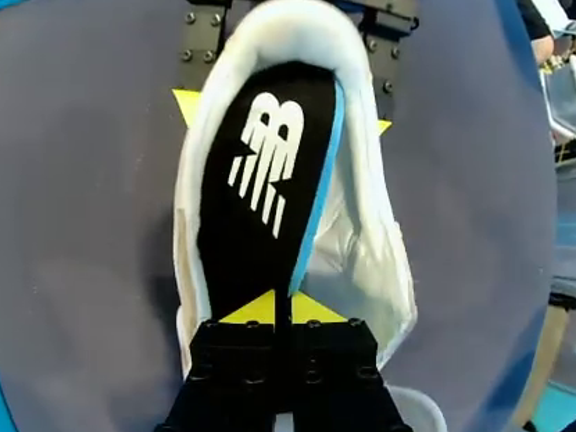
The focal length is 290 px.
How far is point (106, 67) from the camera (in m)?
0.196
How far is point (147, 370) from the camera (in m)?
0.173
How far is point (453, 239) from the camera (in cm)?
22.0
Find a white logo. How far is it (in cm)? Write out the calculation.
Position in the image: (274, 129)
Endpoints: (252, 210), (278, 101)
Span in pixels = sqrt((278 - 252)^2 + (210 - 101)^2) = 112 px
True span ≈ 4.0 cm
Depth = focal length * true span / span in pixels = 290 * 4.0 / 112 = 10.4 cm
